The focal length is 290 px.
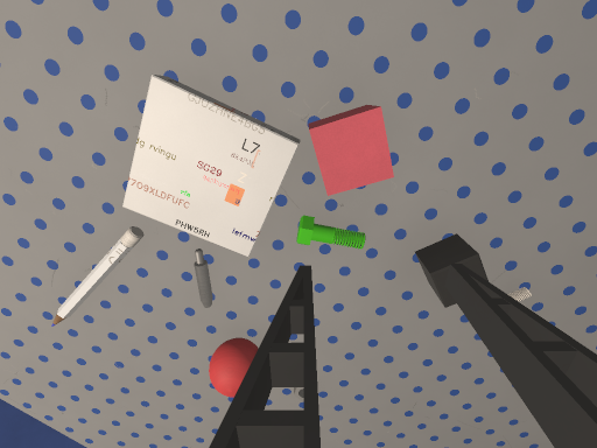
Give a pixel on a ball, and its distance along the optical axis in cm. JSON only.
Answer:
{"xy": [231, 364], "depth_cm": 21.6}

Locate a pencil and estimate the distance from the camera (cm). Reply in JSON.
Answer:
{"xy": [99, 273], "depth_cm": 21.5}

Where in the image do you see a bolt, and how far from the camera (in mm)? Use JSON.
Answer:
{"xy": [328, 235], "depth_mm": 193}

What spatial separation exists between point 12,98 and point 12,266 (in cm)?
13.0

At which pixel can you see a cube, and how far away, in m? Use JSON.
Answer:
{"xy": [440, 263], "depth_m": 0.189}

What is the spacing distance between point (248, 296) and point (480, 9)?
0.23 metres

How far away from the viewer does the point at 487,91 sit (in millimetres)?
169

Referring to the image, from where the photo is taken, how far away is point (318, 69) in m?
0.17

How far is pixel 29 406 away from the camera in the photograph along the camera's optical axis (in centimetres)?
29.4

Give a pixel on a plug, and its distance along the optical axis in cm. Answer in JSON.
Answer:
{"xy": [203, 279], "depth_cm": 21.6}

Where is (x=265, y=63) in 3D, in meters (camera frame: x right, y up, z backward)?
(-0.019, 0.092, -0.166)

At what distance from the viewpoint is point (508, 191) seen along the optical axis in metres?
0.19

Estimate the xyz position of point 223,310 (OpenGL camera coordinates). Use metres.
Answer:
(-0.062, -0.071, -0.239)

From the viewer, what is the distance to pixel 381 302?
232mm

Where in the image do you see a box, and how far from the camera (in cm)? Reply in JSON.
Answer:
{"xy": [205, 166], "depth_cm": 17.0}

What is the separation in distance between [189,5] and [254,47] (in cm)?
3.9

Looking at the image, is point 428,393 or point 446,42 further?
point 428,393

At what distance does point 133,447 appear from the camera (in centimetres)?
31.8

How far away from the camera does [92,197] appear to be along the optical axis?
7.95 inches

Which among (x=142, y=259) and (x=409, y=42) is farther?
(x=142, y=259)

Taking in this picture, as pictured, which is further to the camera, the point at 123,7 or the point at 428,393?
the point at 428,393

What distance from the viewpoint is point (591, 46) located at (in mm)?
159

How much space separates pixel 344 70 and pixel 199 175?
0.10 meters
